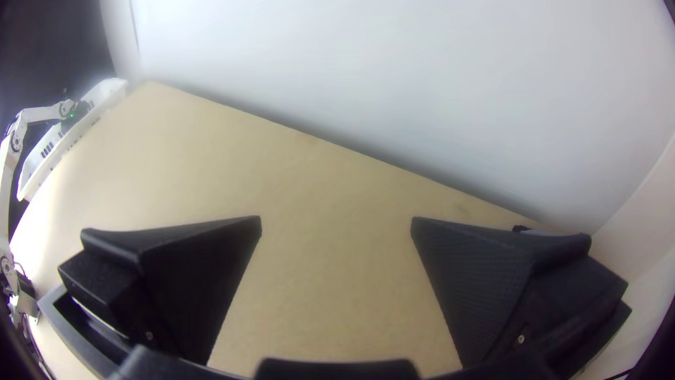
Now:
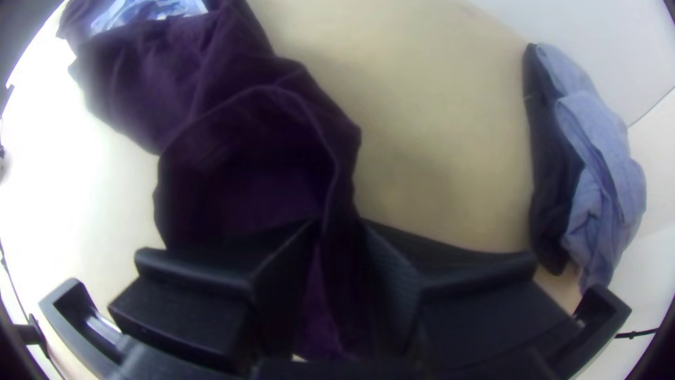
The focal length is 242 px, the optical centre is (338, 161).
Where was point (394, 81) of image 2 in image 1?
[402, 334]
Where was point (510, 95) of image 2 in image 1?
hidden
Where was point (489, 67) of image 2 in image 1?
hidden
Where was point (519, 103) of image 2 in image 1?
hidden
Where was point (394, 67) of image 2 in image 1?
[403, 322]
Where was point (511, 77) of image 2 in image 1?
hidden
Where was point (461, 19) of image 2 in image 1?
hidden
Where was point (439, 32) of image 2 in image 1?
hidden
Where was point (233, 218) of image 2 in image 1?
out of view
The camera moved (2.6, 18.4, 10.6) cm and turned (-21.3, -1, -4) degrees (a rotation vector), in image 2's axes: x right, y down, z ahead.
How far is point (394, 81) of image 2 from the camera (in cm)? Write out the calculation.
In image 1: (402, 334)
Lens distortion: too large to triangulate
Estimated depth ~ 18.8 cm
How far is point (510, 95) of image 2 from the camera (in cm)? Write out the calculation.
In image 1: hidden, so can't triangulate
Estimated depth ~ 21.1 cm
